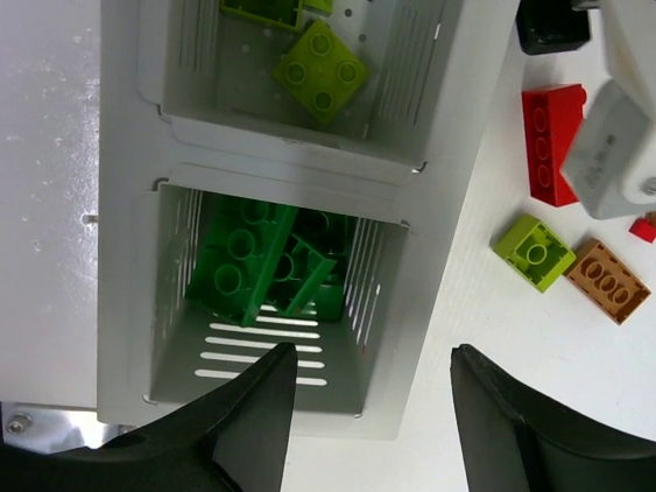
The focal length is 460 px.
Query: If the gripper were lined up over the lime green lego at pixel (322, 75) but meant to reach the small lime green brick at pixel (531, 247), which way should it shift in the image, left or right?
Result: Right
Query: If the picture were mirrored vertically, on which side of the lime green lego at pixel (322, 75) would the small lime green brick at pixel (531, 247) show up, left or right?
Result: Right
Query: Taking the top-left corner as the origin, which would have the maximum y pixel coordinate, the small lime green brick at pixel (531, 247) or the lime green lego at pixel (322, 75)?
Result: The small lime green brick
